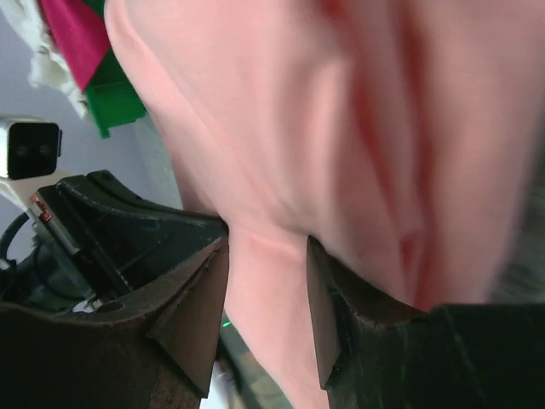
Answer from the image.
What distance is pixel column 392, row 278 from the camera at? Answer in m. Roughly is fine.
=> 0.11
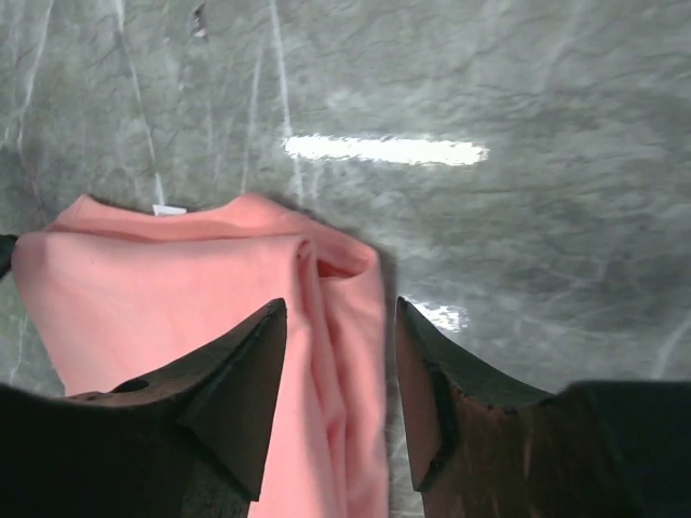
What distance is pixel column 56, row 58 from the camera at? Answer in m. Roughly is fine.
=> 0.26
